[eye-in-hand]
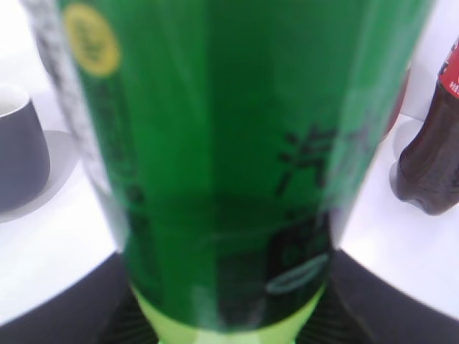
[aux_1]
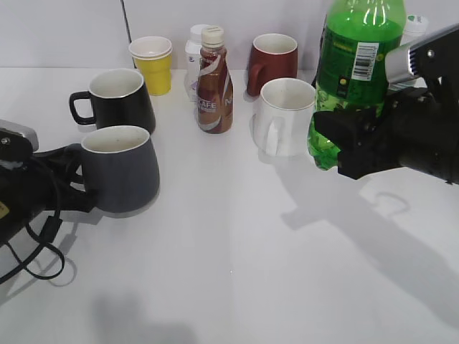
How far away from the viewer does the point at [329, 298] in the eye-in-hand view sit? About 7 centimetres.
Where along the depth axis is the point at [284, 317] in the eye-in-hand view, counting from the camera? Its depth is about 8 centimetres.
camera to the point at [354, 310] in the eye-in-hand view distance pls Roughly 6 centimetres from the viewpoint.
